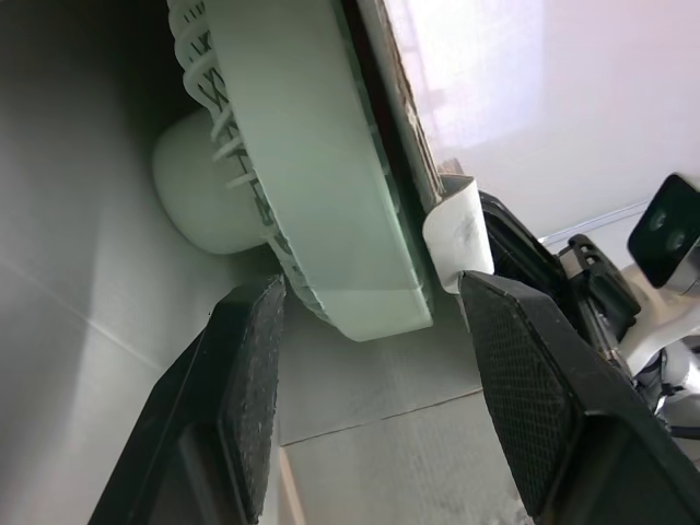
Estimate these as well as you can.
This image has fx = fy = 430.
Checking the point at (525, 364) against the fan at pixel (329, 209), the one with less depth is the point at (525, 364).
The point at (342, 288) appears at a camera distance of 4 inches.
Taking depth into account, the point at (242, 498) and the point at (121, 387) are 2 inches apart.
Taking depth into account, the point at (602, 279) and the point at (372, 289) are 5 inches apart.
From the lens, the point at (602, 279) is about 7 inches away.
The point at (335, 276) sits 4 inches from the camera.
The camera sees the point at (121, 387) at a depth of 4 inches.
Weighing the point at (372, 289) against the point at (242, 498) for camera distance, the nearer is the point at (242, 498).
